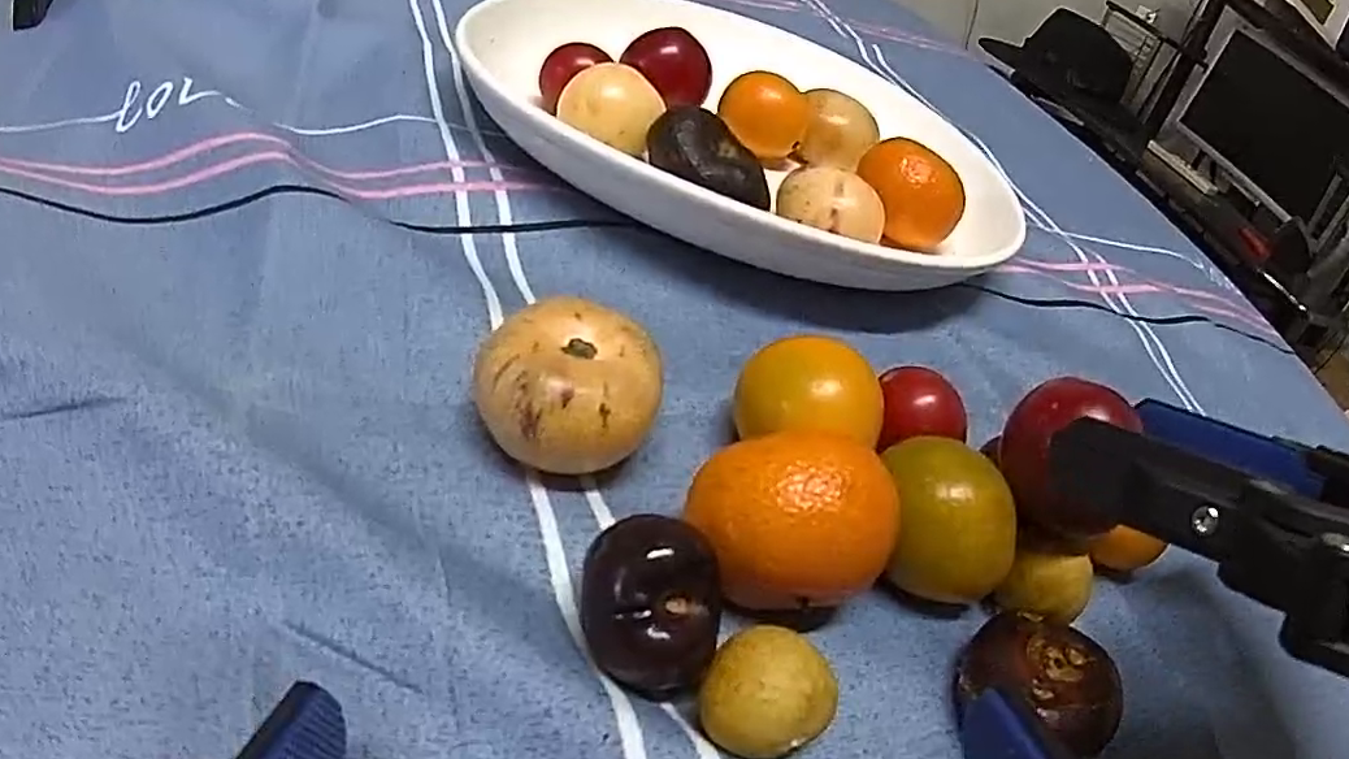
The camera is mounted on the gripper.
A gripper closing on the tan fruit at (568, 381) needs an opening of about 4.1 centimeters.
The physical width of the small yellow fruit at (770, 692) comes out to 2.5 centimeters.
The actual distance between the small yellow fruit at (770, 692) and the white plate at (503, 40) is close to 29.6 centimeters.
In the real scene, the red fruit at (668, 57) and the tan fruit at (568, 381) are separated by 20.2 centimeters, point to point.
